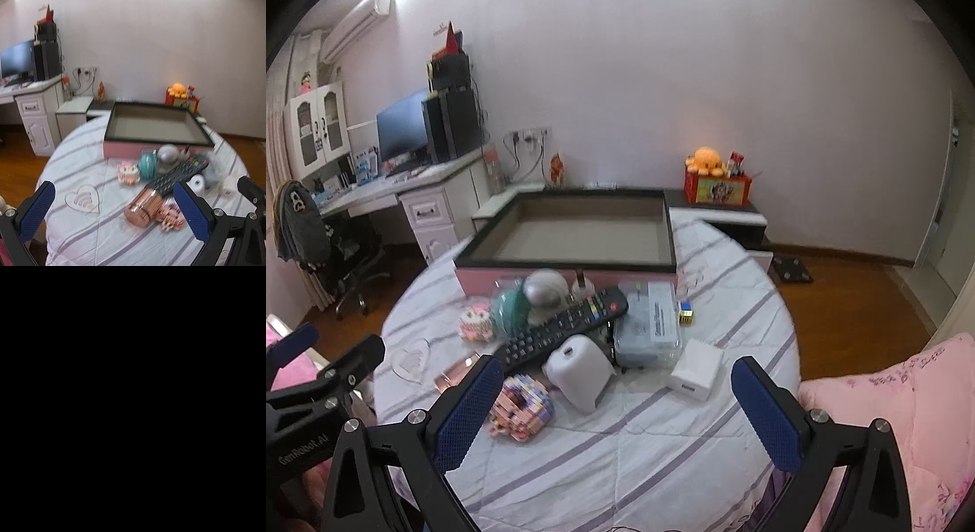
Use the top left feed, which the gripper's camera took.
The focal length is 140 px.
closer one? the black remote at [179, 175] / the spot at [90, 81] the black remote at [179, 175]
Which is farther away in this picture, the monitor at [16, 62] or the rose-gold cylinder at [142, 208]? the monitor
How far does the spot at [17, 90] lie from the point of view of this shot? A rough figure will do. ~34 inches
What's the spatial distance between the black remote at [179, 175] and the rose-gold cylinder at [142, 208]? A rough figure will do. ~4 inches
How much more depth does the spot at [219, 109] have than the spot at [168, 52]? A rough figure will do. ~14 inches
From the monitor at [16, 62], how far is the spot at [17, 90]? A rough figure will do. ~22 inches
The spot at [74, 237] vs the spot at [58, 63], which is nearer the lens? the spot at [74, 237]
